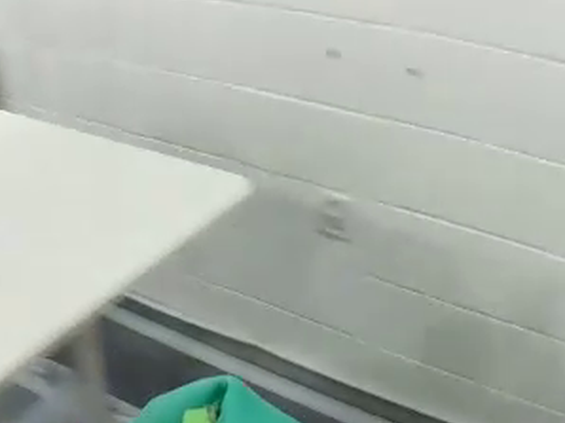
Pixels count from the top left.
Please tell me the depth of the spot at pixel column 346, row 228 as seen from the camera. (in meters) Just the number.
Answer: 1.58
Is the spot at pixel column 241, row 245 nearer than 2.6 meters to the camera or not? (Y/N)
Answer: Y.
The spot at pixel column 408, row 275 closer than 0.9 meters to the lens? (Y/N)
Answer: N.
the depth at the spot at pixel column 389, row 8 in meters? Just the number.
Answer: 1.29
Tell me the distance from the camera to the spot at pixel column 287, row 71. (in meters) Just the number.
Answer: 1.47
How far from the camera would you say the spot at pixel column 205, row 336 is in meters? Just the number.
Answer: 1.97
